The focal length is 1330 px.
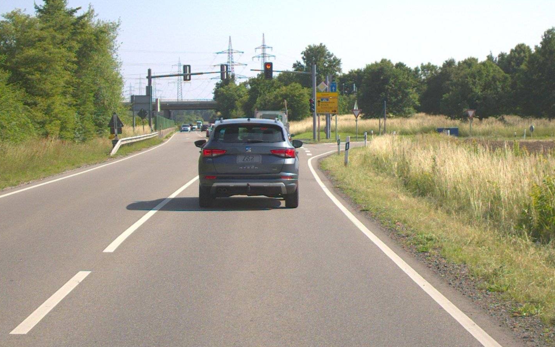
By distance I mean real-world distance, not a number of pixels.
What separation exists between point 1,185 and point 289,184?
31.4 ft

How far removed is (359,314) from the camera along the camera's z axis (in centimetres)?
1070

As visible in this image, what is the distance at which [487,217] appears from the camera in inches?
834

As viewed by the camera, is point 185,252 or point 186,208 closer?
point 185,252

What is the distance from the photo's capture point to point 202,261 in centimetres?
1471

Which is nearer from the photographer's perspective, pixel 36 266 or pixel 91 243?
pixel 36 266

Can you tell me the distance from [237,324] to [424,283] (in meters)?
3.22

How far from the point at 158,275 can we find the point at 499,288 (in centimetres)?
332

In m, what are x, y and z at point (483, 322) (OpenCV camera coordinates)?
(1.59, 1.14, 10.33)

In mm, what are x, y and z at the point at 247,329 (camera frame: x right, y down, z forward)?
(-223, 1136, 9794)

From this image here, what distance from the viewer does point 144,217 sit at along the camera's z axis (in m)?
21.0

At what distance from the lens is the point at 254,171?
2277cm

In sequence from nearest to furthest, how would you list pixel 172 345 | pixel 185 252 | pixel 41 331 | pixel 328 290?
pixel 172 345 → pixel 41 331 → pixel 328 290 → pixel 185 252

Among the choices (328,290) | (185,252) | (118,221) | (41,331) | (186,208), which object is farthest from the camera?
(186,208)

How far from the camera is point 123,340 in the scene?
936 cm

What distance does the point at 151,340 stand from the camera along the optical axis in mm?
9390

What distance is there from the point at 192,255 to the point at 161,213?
695 cm

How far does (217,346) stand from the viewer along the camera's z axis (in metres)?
9.16

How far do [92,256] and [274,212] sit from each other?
25.5 ft

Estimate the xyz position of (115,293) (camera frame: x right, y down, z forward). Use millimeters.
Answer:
(-1444, 1057, 11880)

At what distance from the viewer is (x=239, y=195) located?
23.3 meters

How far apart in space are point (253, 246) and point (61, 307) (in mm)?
5603

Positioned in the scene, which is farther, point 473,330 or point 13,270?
point 13,270
